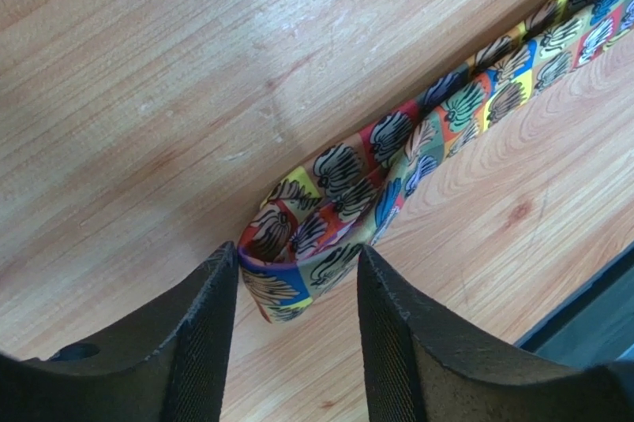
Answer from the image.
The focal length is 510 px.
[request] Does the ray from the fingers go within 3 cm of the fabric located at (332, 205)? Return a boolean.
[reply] true
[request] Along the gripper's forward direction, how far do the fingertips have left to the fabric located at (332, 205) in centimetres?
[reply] It's 2.3 cm.
